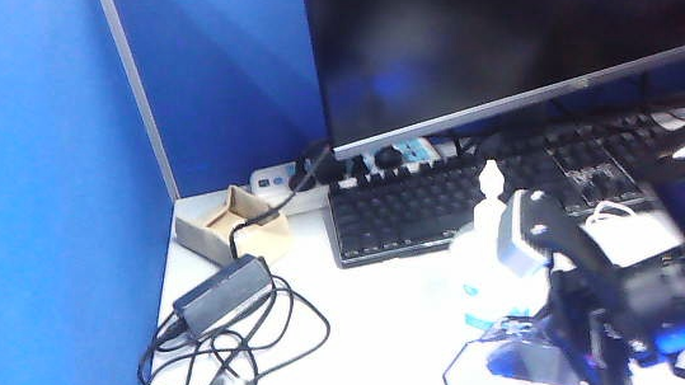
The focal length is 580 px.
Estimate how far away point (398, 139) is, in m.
0.676
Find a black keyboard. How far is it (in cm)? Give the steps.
Location: (400, 212)
Opposite edges: (332, 221), (636, 160)
Span in the image = sqrt((636 - 332)^2 + (221 - 160)^2) = 310 px
Actual span: about 37.7 cm
Distance from the camera = focal length * actual span / span in the image = 580 * 37.7 / 310 = 70.5 cm
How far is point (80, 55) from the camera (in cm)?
59.3
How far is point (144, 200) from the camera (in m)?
0.737
